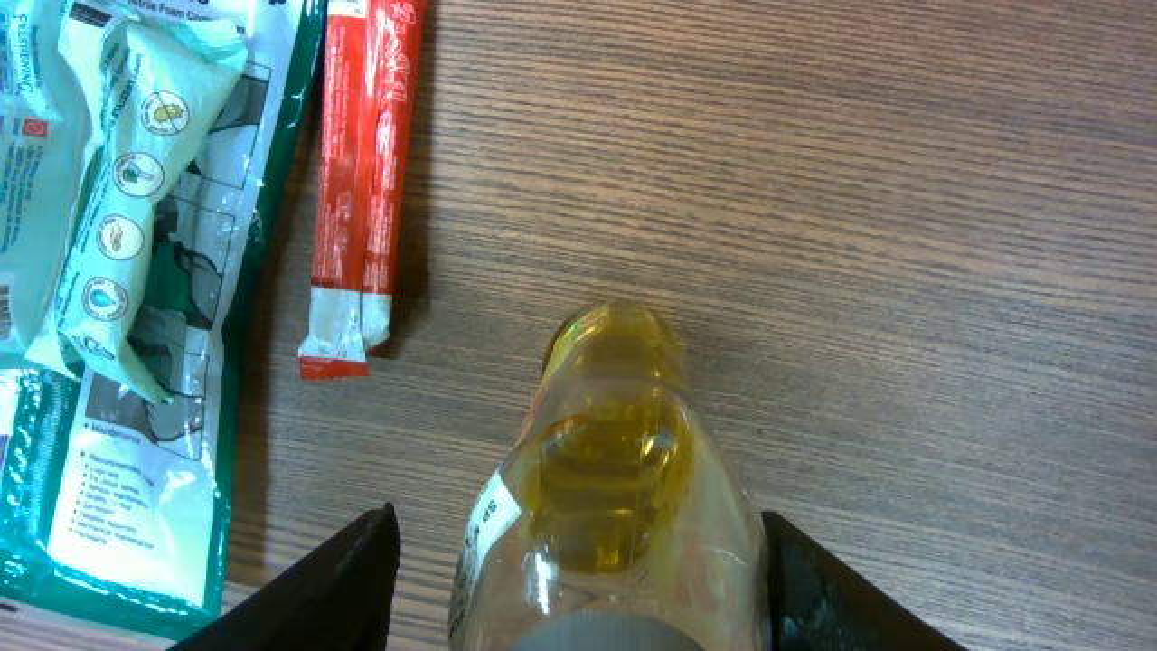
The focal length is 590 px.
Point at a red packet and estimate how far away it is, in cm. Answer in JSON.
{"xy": [375, 26], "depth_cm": 17.7}
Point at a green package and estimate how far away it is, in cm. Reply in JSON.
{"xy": [114, 460], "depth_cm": 21.1}
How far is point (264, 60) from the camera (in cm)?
18.0
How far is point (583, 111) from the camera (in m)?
0.188
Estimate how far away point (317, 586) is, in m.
0.067
